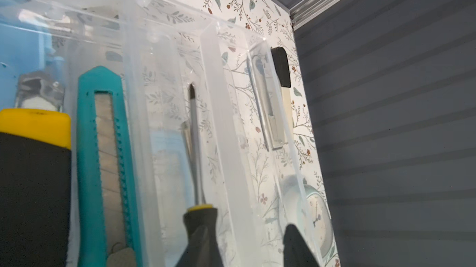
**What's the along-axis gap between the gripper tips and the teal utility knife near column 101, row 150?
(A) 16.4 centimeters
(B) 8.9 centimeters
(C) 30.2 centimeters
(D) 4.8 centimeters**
(D)

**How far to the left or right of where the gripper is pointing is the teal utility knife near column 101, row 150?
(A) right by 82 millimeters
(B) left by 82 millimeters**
(B)

